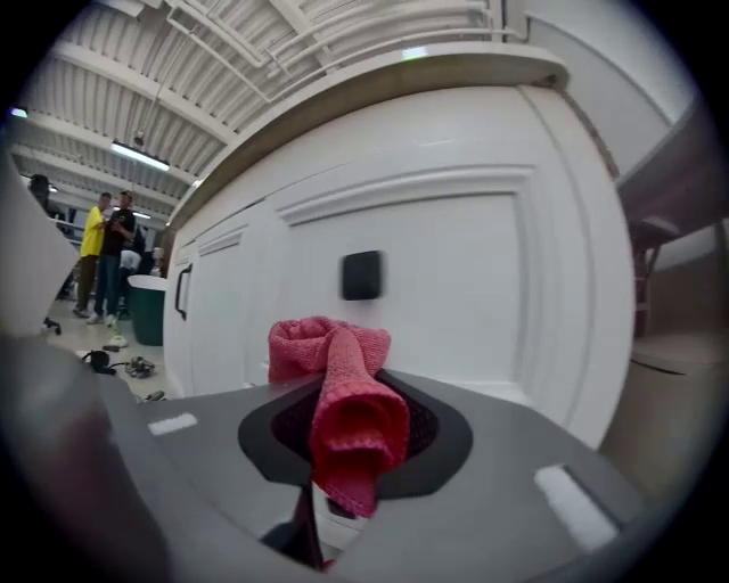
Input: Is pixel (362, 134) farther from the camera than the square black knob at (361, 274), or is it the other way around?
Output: pixel (362, 134)
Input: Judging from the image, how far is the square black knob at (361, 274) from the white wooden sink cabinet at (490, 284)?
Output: 8.5 cm
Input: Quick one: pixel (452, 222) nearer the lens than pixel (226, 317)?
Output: yes
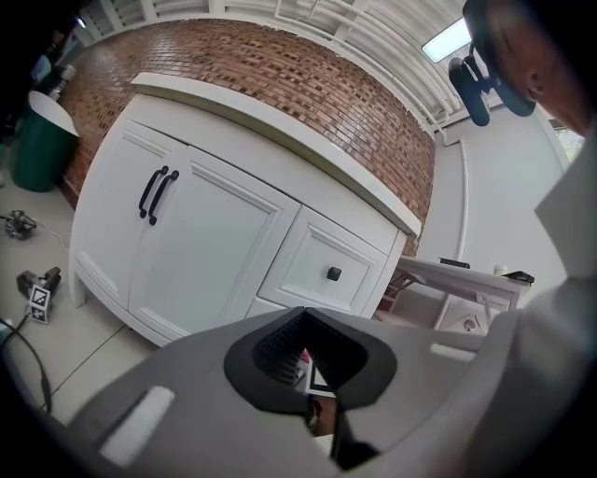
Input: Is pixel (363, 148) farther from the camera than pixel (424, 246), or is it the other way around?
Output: pixel (424, 246)
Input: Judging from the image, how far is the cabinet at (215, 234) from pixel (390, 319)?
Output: 84.3 cm
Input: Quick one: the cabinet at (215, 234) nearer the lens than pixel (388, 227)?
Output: yes
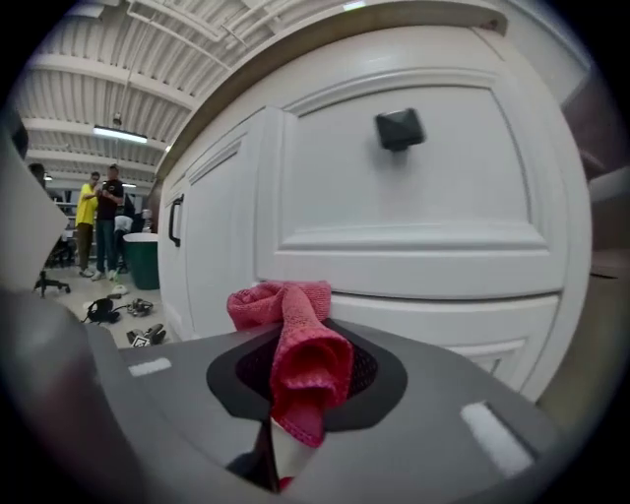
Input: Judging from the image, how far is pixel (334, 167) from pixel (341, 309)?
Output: 12.0 cm
